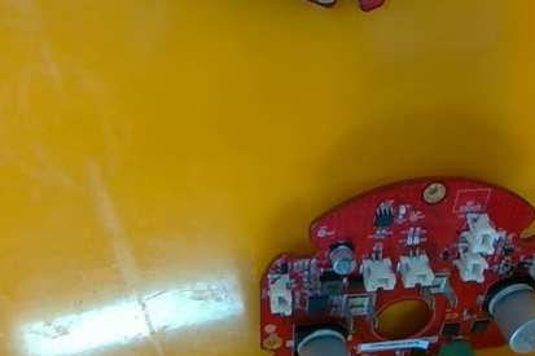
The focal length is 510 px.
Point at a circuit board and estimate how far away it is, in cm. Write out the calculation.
Position in the image: (452, 249)
Endpoints: (262, 346), (528, 227)
Apparent span = sqrt((528 - 262)^2 + (346 - 227)^2) = 291 px
Physical span: about 8.9 cm
Distance from the camera = focal length * physical span / apparent span = 510 * 8.9 / 291 = 15.6 cm
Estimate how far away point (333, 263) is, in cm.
13.8
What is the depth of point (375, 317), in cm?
15.2
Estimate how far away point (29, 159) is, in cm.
12.8
